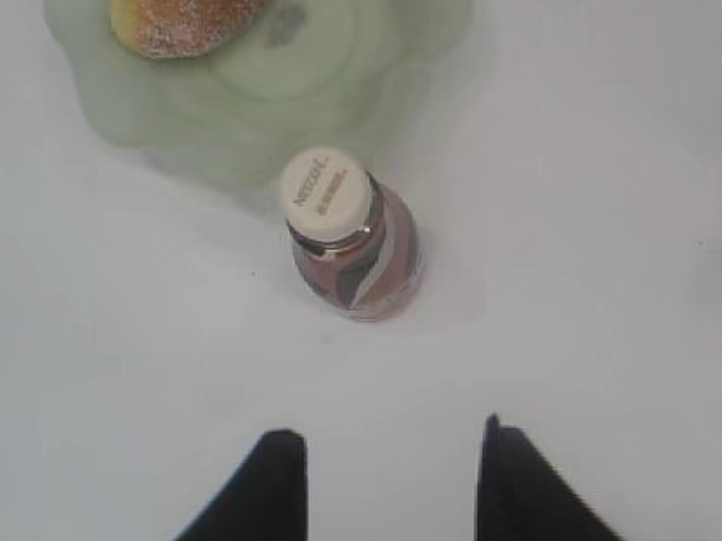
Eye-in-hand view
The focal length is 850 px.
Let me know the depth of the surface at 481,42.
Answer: about 46.9 centimetres
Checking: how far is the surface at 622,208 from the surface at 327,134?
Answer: about 16.2 centimetres
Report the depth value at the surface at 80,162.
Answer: about 48.5 centimetres
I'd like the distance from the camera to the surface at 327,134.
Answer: about 46.5 centimetres
